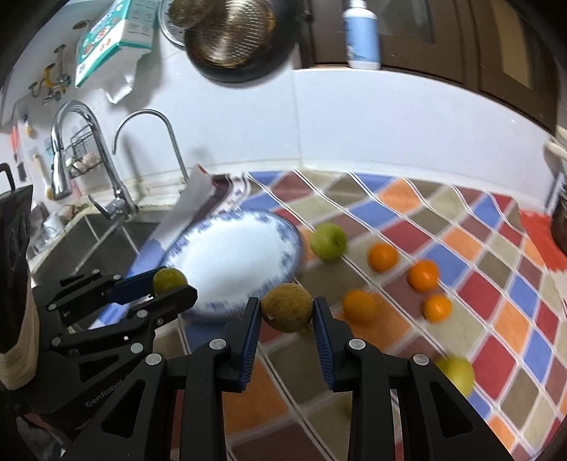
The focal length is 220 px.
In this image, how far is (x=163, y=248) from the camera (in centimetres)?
36.9

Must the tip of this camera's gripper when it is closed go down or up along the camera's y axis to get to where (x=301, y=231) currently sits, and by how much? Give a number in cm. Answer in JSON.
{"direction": "up", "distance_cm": 5.7}

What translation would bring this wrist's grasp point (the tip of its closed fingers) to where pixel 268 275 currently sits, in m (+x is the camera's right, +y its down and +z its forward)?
(-0.025, 0.003, 0.146)

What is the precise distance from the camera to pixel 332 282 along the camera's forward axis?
26.3 cm

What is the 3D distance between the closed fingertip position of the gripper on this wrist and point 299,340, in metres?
0.104

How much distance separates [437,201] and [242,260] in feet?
1.241

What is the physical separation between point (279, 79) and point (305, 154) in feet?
0.537

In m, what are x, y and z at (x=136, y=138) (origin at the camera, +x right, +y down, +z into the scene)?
(-0.424, -0.296, 0.455)

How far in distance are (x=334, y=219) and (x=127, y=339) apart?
1.090 feet

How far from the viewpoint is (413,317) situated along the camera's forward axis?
20.9cm

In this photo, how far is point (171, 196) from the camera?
52.7 centimetres

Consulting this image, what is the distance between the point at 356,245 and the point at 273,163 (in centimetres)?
25.7

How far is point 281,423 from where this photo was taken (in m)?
0.146

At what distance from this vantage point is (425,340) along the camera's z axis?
0.184 metres

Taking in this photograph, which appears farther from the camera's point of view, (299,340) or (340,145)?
(340,145)

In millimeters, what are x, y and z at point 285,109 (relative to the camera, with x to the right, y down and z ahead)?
(-2, -257, 360)

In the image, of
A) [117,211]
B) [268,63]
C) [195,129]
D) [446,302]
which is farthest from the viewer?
[117,211]

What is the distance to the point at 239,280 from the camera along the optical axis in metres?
0.276

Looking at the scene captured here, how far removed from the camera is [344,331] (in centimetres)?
8.6

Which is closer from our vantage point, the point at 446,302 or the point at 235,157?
the point at 446,302

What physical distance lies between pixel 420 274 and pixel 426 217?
7.06 inches

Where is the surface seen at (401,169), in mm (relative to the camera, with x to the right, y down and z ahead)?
(230, -150, 378)

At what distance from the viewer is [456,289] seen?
0.221 meters

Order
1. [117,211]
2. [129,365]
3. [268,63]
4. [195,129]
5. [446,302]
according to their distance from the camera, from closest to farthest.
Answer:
[129,365] < [446,302] < [268,63] < [195,129] < [117,211]

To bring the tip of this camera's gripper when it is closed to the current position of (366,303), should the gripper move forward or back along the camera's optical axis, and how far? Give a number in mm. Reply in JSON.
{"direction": "forward", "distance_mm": 76}

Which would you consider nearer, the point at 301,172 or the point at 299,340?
the point at 299,340

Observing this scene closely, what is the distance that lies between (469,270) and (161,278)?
1.234 ft
